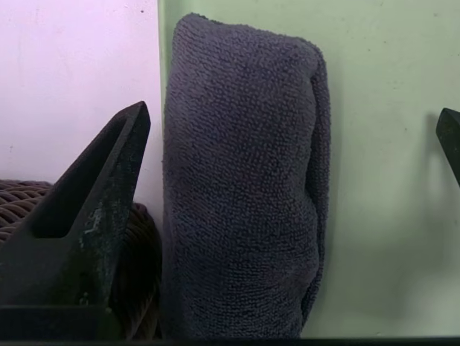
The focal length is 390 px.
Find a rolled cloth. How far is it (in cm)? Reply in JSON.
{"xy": [244, 177], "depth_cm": 11.3}
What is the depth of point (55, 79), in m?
0.196
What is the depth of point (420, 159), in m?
0.137
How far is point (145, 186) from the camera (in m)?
0.182
